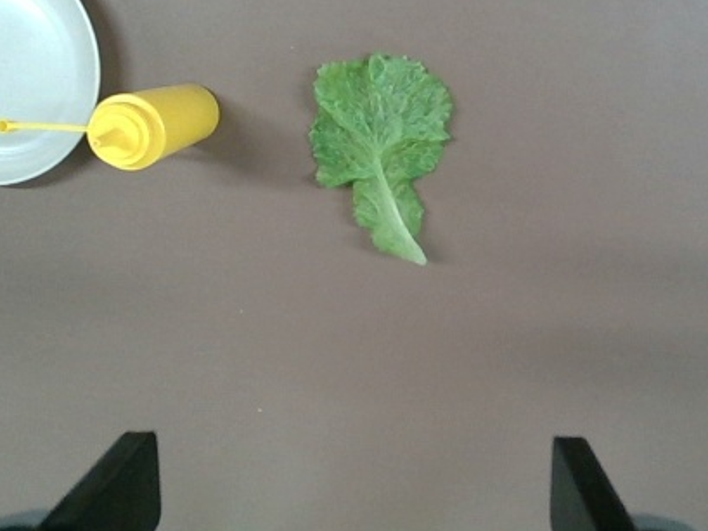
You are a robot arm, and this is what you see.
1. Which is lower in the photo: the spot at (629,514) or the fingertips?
the spot at (629,514)
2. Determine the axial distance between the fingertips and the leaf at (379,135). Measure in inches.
15.1 inches
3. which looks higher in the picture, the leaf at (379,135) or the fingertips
the leaf at (379,135)
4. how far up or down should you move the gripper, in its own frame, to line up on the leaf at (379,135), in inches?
up 3.0 inches
